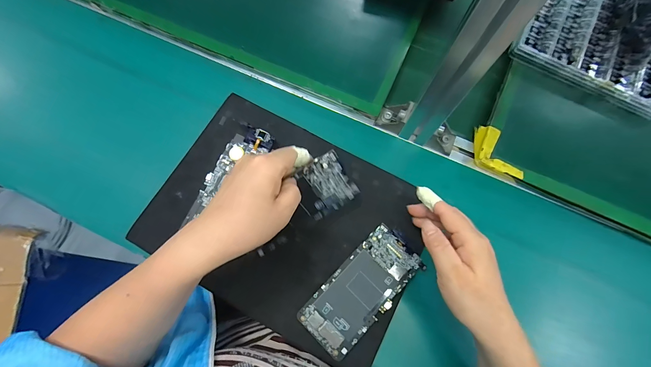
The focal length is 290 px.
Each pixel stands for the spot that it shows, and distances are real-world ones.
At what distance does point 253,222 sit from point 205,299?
0.248m

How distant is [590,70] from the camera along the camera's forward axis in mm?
425

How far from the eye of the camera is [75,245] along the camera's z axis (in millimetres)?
1083

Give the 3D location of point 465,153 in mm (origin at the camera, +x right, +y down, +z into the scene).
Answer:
(207, -44, 429)

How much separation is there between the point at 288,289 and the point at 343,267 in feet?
0.242

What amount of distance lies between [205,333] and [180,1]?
62.5 cm

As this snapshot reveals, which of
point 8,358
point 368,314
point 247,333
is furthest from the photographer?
point 247,333

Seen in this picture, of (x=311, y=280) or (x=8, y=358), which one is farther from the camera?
(x=311, y=280)

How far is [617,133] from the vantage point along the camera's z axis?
43.2cm

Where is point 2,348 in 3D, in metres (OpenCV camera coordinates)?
(-0.275, 0.140, 0.246)

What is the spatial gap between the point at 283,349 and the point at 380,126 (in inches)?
12.68

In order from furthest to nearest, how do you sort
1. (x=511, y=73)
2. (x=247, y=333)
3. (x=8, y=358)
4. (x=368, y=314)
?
(x=511, y=73) → (x=247, y=333) → (x=368, y=314) → (x=8, y=358)

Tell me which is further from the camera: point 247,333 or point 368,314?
point 247,333

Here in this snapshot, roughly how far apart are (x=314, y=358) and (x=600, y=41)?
0.613 meters

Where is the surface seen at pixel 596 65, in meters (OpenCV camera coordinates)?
(0.396, -0.172, 0.423)

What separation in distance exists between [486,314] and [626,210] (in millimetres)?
325

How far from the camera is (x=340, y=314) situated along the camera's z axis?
349 mm

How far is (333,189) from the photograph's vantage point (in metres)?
0.339

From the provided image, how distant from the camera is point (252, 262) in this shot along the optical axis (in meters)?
0.360

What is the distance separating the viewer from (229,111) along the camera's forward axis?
1.382 feet

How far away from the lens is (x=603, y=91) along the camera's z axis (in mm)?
430

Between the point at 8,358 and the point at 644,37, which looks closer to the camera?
the point at 8,358

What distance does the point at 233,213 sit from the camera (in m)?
0.240
